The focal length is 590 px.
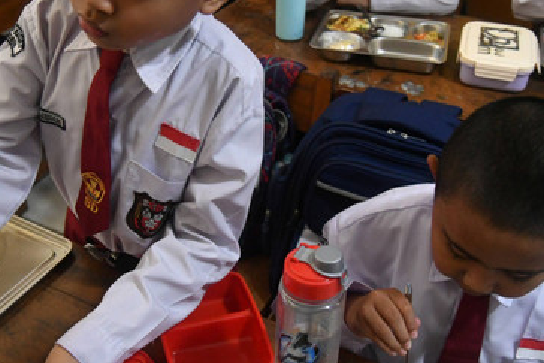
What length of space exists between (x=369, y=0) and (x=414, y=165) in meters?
1.03

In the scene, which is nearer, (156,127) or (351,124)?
(156,127)

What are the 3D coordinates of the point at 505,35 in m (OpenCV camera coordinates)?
(0.73, -0.46, 1.91)

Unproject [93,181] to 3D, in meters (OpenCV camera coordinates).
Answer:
(-0.32, 0.00, 1.04)

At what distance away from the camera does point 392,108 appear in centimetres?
143

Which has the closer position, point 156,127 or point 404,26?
point 156,127

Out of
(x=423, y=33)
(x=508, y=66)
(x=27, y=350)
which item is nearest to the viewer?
(x=27, y=350)

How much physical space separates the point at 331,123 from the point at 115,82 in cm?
57

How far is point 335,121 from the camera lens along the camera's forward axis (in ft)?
4.56

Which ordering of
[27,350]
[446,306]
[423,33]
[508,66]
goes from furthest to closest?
[423,33] > [508,66] > [446,306] > [27,350]

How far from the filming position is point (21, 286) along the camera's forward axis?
1.07 m

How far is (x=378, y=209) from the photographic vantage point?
116cm

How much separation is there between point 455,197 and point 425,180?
16.9 inches

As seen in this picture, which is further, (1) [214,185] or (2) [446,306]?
(2) [446,306]

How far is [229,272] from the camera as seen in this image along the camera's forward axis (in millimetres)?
1057

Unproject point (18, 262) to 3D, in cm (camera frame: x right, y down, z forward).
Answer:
(-51, 16, 117)

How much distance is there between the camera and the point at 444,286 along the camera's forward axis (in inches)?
44.5

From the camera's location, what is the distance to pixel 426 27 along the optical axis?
2.08 meters

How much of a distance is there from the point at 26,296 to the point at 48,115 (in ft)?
1.10

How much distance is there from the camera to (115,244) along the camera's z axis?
1.17 meters

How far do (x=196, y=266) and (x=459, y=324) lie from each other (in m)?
0.49

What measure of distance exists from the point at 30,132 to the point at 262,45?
1051 mm

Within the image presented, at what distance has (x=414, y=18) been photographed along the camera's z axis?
2139 mm
